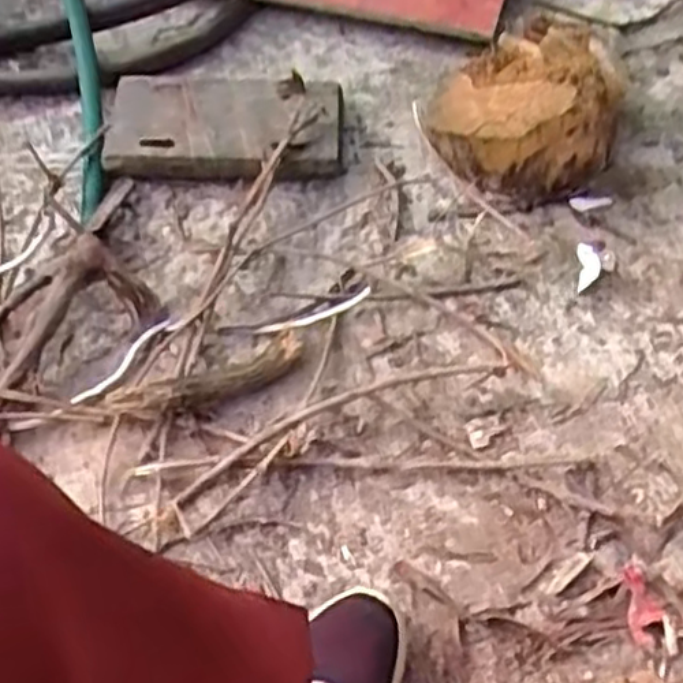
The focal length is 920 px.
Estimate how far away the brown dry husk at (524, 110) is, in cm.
98.3
